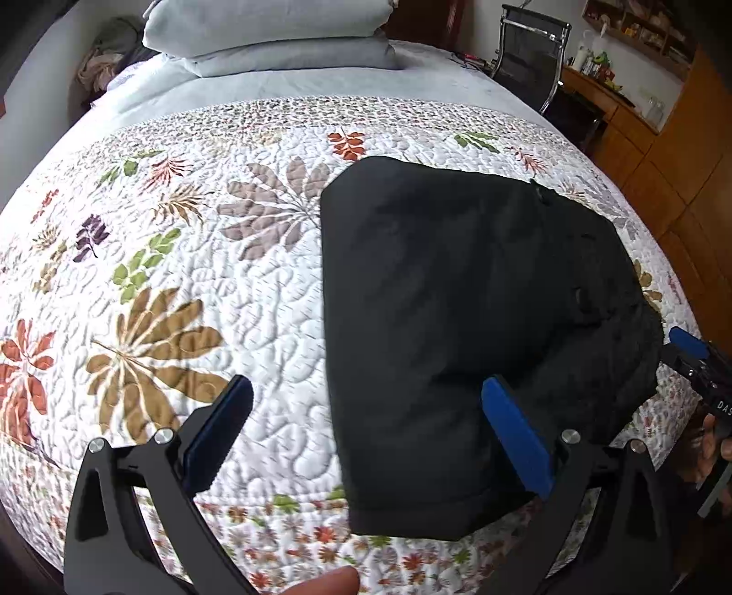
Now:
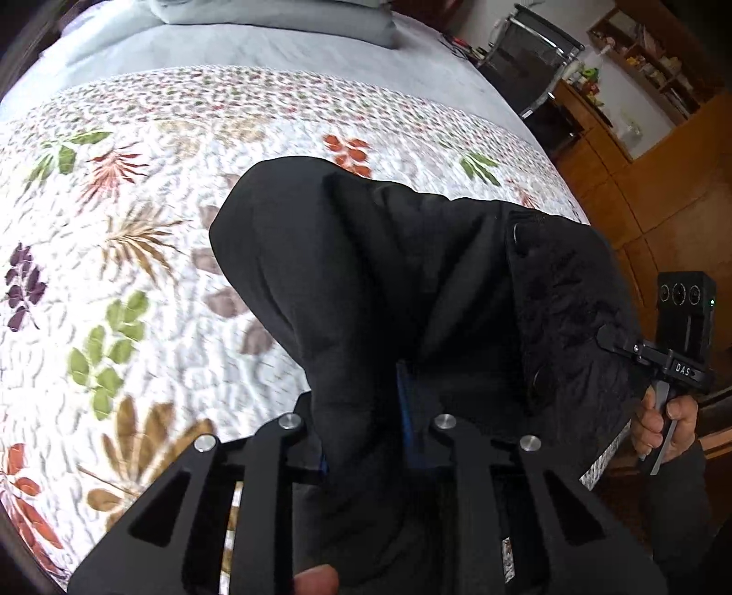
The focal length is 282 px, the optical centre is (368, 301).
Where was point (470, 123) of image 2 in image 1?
[470, 112]
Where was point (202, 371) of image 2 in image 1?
[206, 270]
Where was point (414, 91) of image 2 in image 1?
[413, 96]
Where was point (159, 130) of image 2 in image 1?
[201, 145]
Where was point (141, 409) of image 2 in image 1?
[154, 294]
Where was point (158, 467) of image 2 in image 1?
[149, 333]
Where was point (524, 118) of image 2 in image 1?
[542, 111]
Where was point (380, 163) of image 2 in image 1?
[374, 144]
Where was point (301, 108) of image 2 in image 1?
[311, 120]
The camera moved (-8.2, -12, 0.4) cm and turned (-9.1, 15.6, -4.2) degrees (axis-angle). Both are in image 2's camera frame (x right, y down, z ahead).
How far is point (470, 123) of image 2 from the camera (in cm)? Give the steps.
Match in image 1: (470, 112)
Lens distortion: too large to triangulate
Depth by eye ≈ 46.9 cm
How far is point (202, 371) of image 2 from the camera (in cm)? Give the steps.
Match in image 1: (206, 270)
Lens distortion: too large to triangulate
Depth by eye ≈ 16.4 cm
